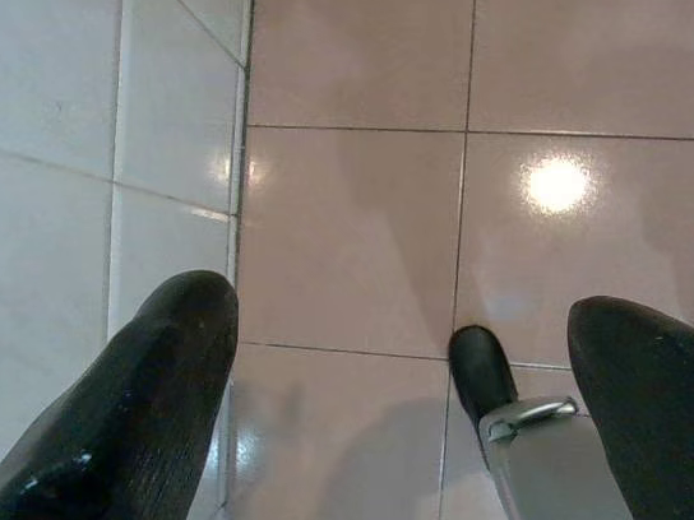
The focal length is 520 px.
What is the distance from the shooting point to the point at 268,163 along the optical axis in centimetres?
68.8

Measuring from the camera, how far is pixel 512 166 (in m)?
0.629

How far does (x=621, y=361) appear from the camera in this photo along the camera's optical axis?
8.2 cm

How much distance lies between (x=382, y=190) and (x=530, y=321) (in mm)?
244

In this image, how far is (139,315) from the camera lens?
0.275 feet

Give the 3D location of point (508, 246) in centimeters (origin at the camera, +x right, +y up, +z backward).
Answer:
(19.7, 1.6, -63.0)

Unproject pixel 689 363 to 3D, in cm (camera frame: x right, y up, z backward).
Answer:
(4.6, -1.4, -6.8)

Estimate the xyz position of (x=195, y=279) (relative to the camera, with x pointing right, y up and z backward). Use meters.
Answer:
(-0.027, -0.004, -0.094)

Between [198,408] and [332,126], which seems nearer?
[198,408]

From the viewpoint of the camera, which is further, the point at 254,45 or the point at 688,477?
the point at 254,45

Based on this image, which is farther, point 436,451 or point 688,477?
point 436,451

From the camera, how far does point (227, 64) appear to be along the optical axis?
0.620 metres

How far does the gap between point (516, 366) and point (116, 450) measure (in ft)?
2.074

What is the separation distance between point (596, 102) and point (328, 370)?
466 mm

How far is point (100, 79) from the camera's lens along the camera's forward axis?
0.401 metres

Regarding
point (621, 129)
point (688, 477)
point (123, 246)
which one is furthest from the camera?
point (621, 129)

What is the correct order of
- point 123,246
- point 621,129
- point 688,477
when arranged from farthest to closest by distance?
point 621,129
point 123,246
point 688,477

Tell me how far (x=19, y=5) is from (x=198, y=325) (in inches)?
13.45

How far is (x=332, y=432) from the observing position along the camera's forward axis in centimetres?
67.4

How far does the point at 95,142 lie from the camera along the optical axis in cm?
39.7

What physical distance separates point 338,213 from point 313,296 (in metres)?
0.111

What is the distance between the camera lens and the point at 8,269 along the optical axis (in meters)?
0.328

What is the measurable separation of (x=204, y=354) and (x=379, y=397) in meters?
0.604
